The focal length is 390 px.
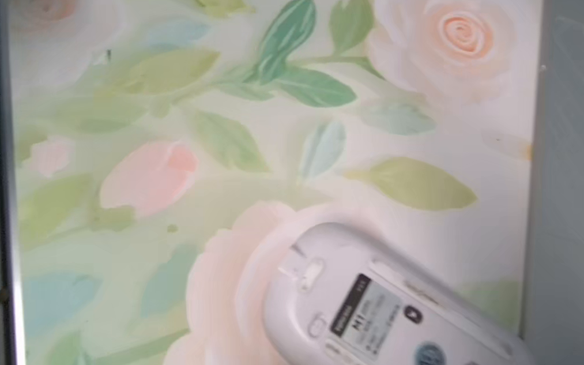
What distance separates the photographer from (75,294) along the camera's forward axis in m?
0.178

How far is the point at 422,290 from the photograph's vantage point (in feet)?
0.476

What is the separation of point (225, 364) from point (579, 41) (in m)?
0.263

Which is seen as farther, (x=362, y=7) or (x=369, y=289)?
(x=362, y=7)

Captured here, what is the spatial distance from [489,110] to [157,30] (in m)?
0.190

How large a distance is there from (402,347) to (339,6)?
0.183 m

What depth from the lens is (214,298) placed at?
0.174 metres

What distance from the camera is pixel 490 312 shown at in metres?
0.163

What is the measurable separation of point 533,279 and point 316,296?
4.19 inches

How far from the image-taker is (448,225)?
7.08 inches

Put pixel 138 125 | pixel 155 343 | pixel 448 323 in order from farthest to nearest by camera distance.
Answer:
pixel 138 125, pixel 155 343, pixel 448 323

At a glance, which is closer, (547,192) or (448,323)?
(448,323)

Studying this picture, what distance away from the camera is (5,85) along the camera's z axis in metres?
0.218

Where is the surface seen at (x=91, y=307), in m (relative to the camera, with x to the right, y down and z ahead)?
(-0.079, 0.048, 0.175)

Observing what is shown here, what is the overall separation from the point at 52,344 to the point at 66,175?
0.069 metres

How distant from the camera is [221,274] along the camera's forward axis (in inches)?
6.99

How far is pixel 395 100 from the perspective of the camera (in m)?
0.207

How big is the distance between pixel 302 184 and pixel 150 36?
0.117 metres

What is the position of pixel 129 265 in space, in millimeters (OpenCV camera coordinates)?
(-67, 33, 181)

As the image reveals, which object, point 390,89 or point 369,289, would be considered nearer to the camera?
point 369,289

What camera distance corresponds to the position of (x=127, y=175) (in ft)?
0.646

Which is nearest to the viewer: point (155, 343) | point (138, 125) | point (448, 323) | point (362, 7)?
point (448, 323)

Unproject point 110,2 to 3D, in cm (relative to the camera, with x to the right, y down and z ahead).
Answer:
(-9.9, -9.5, 23.7)
